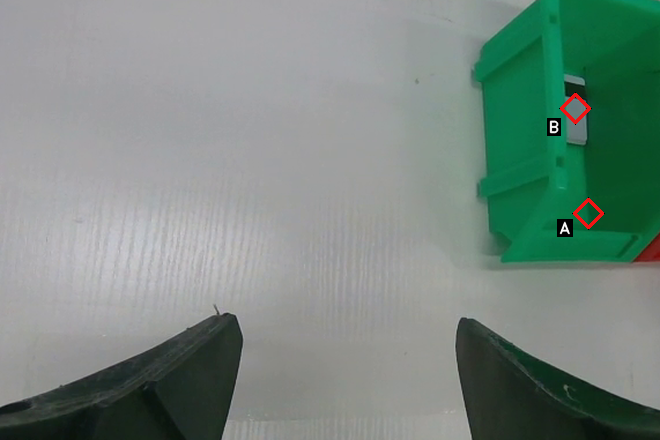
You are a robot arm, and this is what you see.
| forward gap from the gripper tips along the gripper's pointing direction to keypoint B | 25.8 cm. |
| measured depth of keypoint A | 36.8 cm. |
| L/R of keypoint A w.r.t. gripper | Right. |
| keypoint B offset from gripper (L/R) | 17.7 cm to the right. |
